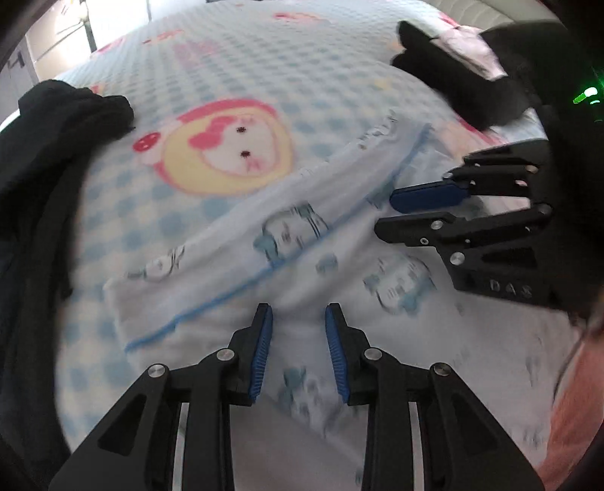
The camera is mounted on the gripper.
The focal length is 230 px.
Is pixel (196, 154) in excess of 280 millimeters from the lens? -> No.
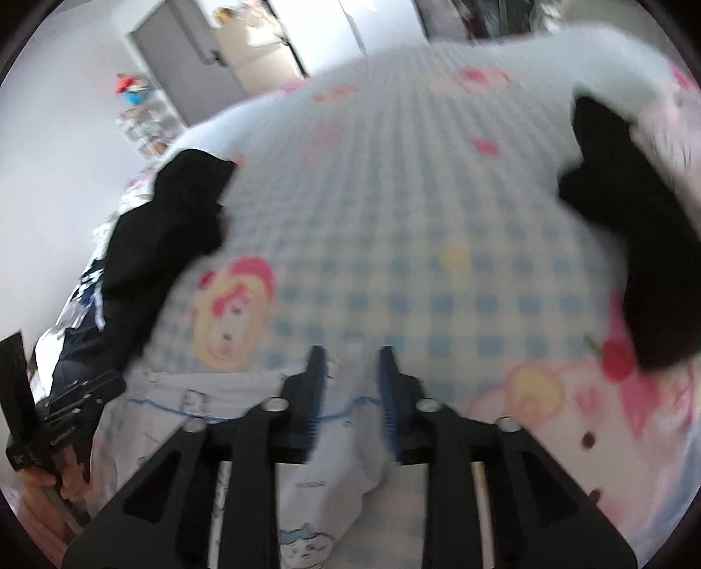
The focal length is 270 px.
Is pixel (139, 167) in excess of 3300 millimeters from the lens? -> No.
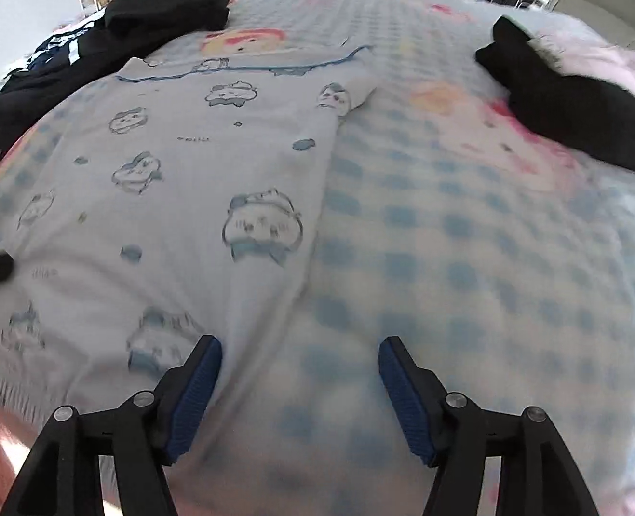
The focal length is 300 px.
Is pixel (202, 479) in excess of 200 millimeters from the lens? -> No.
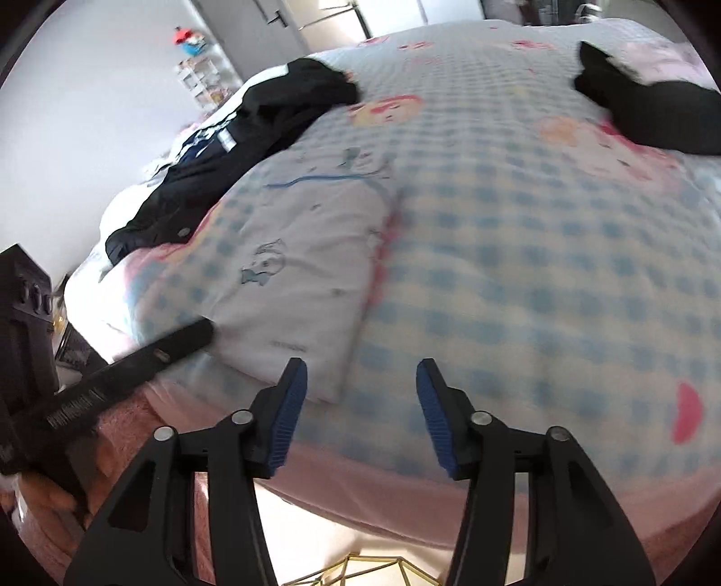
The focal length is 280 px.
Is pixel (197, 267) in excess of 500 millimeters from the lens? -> No.
